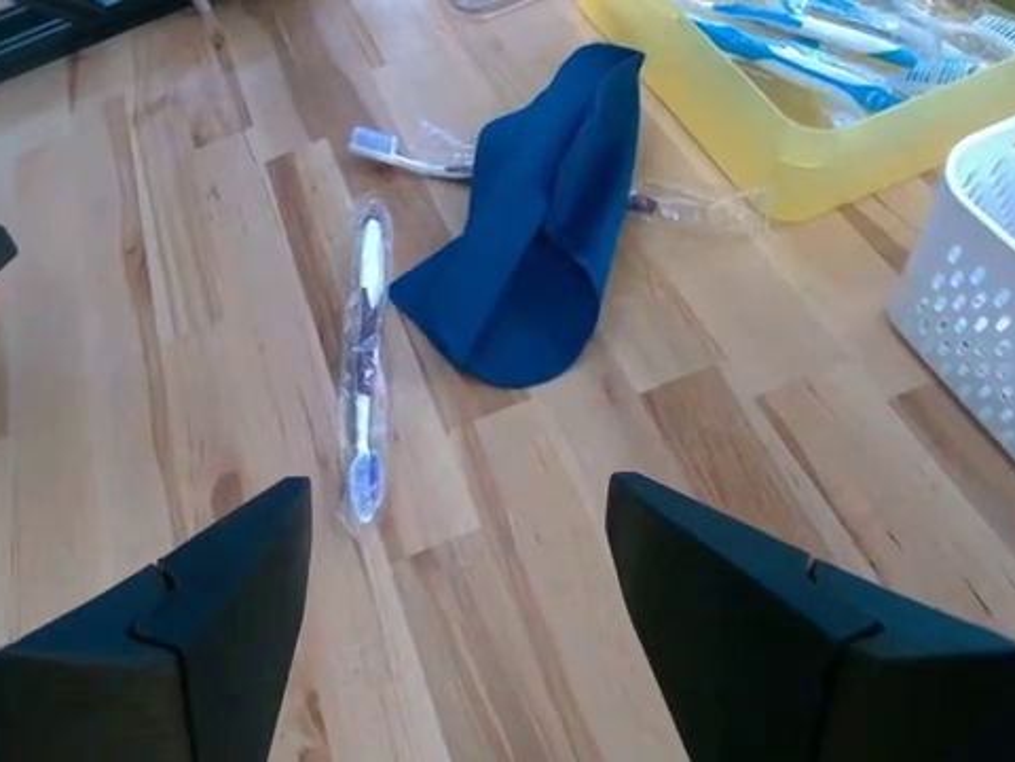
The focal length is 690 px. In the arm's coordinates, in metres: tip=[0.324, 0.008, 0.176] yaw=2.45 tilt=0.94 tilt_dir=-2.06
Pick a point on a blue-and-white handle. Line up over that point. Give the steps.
Blue-and-white handle: pixel (366, 375)
Spot straight below the gripper: (561, 679)
Offset right in the image ~ -0.079 m
Offset up in the image ~ 0.141 m
Image right, in the arm's axes = (cos(yaw), sin(yaw)) = (cos(2.45), sin(2.45)) = (-0.770, 0.638)
Image up, in the arm's axes = (-sin(yaw), cos(yaw)) = (-0.638, -0.770)
Move = offset right * image right + offset up * image up = -0.079 * (-0.770, 0.638) + 0.141 * (-0.638, -0.770) = (-0.029, -0.159) m
Target = tip + move = (0.324, 0.008) + (-0.029, -0.159) = (0.295, -0.151) m
Length of the move = sqrt((-0.029)**2 + (-0.159)**2) = 0.162 m
Lined up to begin with (within 0.02 m)? 0.162 >= 0.02, so no
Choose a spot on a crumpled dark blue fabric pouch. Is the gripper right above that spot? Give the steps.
Crumpled dark blue fabric pouch: pixel (546, 212)
Spot straight below the gripper: (561, 679)
Offset right in the image ~ 0.019 m (measured parallel to the ground, though from here the point appears left of the landing spot)
Offset up in the image ~ 0.214 m
Image right, in the arm's axes = (cos(yaw), sin(yaw)) = (cos(2.45), sin(2.45)) = (-0.770, 0.638)
Image up, in the arm's axes = (-sin(yaw), cos(yaw)) = (-0.638, -0.770)
Move = offset right * image right + offset up * image up = 0.019 * (-0.770, 0.638) + 0.214 * (-0.638, -0.770) = (-0.151, -0.153) m
Target = tip + move = (0.324, 0.008) + (-0.151, -0.153) = (0.173, -0.145) m
Length of the move = sqrt((-0.151)**2 + (-0.153)**2) = 0.215 m
Lined up (within 0.02 m)? 0.215 >= 0.02, so no
